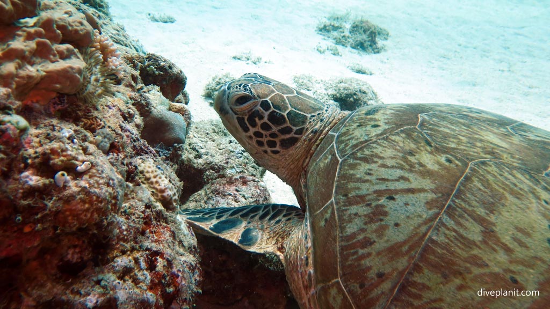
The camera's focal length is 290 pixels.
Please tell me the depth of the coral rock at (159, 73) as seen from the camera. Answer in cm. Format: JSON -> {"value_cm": 65.9}
